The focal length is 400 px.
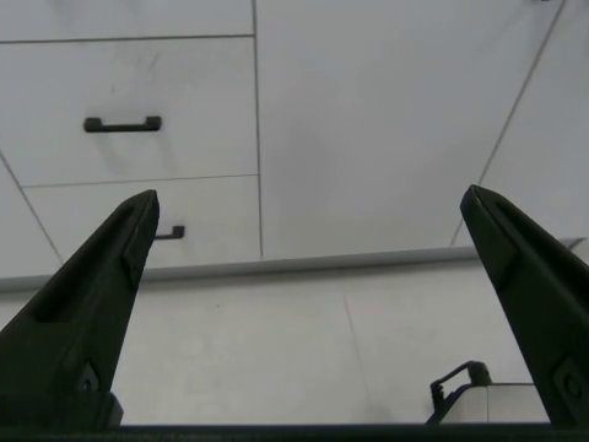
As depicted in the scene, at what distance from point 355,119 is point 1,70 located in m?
0.468

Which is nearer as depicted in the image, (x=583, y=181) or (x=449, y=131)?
(x=449, y=131)

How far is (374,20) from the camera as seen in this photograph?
19.80 inches

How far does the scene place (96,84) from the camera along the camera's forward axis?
0.518 m

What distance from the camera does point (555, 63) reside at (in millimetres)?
565

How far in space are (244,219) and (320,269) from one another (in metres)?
0.263

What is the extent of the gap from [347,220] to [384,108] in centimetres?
22.2

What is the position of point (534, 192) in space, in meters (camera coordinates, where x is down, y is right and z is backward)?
(-0.052, 0.433, -0.733)

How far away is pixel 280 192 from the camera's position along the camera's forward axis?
26.59 inches

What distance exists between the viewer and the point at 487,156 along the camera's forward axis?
66.6 cm

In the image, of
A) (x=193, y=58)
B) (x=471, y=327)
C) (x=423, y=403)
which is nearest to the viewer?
(x=193, y=58)

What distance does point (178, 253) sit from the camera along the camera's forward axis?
2.456 ft

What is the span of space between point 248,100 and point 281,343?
46.4 centimetres

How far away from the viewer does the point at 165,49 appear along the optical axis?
0.499 m

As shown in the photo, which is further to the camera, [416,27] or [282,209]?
[282,209]

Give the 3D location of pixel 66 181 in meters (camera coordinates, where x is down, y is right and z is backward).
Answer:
(-0.061, -0.353, -0.612)

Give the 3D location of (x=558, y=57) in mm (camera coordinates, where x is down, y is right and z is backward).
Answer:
(-224, 361, -558)

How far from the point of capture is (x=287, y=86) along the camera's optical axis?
0.550 meters

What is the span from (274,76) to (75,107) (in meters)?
0.272

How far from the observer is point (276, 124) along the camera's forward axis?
23.15 inches

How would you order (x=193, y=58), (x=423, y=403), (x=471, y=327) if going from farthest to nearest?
1. (x=471, y=327)
2. (x=423, y=403)
3. (x=193, y=58)

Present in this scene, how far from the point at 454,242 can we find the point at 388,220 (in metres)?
0.166
